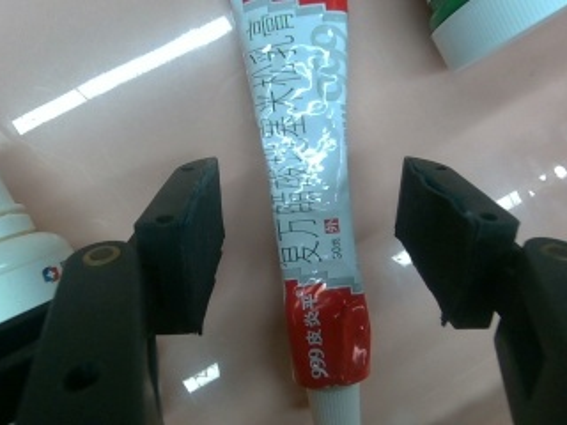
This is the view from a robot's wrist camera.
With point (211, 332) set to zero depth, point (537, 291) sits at -5.7 centimetres.
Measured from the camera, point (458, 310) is 7.6 centimetres away.
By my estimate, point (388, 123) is 11.4 centimetres from the camera.
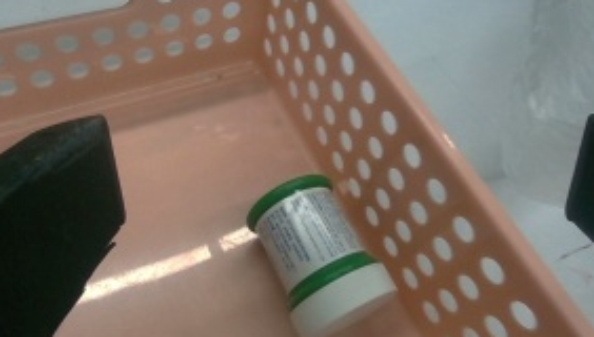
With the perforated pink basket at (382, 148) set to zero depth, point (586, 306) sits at 3.6 centimetres.
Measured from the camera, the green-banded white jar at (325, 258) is 16.3 centimetres away.
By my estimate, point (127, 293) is 18.7 centimetres from the camera.
